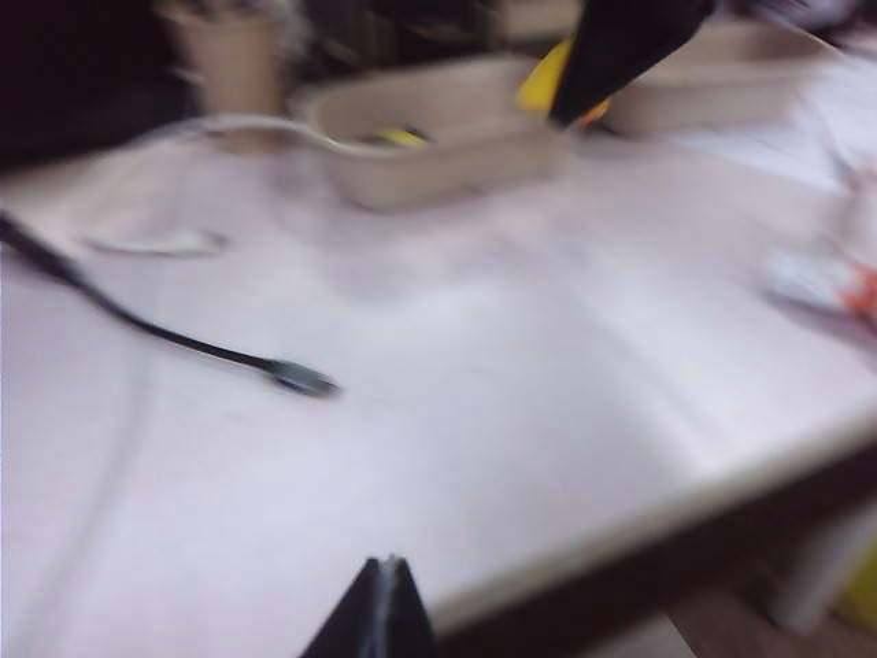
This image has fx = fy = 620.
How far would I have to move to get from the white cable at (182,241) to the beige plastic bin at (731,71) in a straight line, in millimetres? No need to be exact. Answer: They're about 378 millimetres apart.
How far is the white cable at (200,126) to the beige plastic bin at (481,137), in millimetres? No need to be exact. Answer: Roughly 211 millimetres.
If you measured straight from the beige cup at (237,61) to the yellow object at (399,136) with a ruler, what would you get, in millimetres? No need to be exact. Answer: ~117 millimetres
